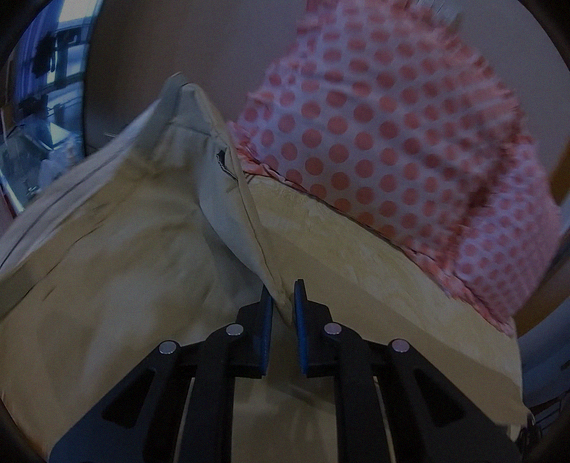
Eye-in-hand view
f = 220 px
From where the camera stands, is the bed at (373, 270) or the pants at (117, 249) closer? The pants.
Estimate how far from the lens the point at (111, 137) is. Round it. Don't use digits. Forty-seven centimetres.
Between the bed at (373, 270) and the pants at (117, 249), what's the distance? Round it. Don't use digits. Thirty centimetres.
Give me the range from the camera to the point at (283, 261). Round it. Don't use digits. Twenty-three centimetres.
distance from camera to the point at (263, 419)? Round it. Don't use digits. Twelve centimetres.
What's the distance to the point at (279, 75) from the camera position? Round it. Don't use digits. Thirty-two centimetres.
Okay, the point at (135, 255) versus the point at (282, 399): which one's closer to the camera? The point at (282, 399).
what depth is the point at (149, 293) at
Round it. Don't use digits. Fourteen centimetres.
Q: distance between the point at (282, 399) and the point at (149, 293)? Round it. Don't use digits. Thirteen centimetres.
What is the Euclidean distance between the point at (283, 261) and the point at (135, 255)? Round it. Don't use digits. Fifteen centimetres.
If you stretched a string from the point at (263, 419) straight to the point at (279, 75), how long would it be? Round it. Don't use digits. Forty-six centimetres.
